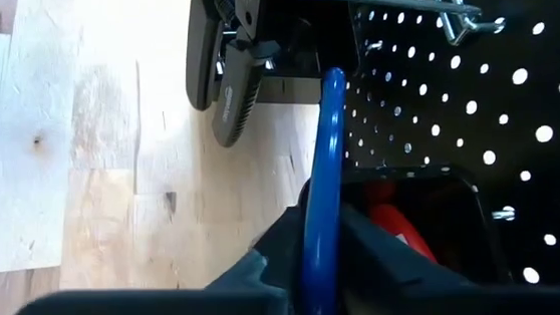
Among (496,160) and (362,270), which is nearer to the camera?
(362,270)

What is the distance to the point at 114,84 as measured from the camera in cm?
27.2

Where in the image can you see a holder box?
(435,224)

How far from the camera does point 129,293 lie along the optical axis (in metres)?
0.04

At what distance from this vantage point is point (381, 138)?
22.0 cm

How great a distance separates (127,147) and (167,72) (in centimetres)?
7.7

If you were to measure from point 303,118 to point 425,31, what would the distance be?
15.3cm

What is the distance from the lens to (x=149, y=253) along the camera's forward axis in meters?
0.23

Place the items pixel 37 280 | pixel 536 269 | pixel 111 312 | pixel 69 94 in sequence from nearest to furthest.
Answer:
pixel 111 312
pixel 536 269
pixel 37 280
pixel 69 94

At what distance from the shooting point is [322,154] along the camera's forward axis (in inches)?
3.83

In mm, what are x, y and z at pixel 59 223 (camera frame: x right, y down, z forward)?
(-151, 45, 225)

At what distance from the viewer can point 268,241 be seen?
0.08 metres

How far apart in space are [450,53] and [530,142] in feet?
0.20

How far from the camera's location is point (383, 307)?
6.3cm

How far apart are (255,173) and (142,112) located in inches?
4.15

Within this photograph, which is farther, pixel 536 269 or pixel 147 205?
pixel 147 205

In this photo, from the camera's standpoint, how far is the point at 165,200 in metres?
0.25

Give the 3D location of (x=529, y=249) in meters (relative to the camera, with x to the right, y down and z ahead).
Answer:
(0.099, 0.037, 0.124)

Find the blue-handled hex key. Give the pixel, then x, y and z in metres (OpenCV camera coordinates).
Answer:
[325,164], at (0.014, 0.002, 0.095)
